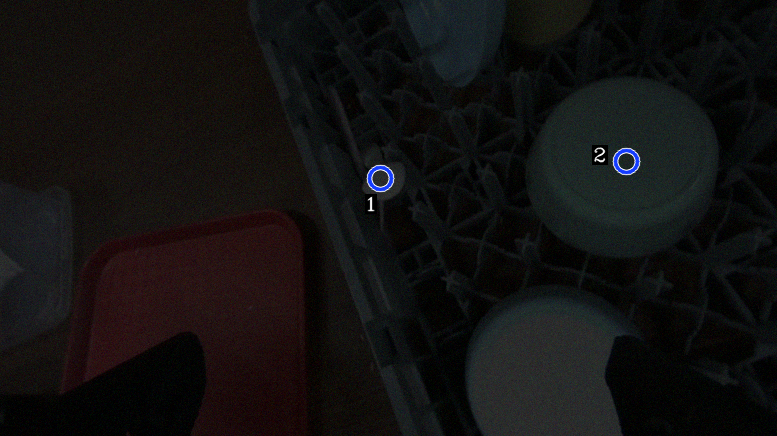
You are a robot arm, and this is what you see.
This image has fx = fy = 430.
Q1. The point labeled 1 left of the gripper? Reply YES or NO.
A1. YES

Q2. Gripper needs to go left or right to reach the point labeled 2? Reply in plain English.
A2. Looks like right.

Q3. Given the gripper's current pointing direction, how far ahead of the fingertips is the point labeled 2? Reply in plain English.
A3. Approximately 16.4 centimetres.

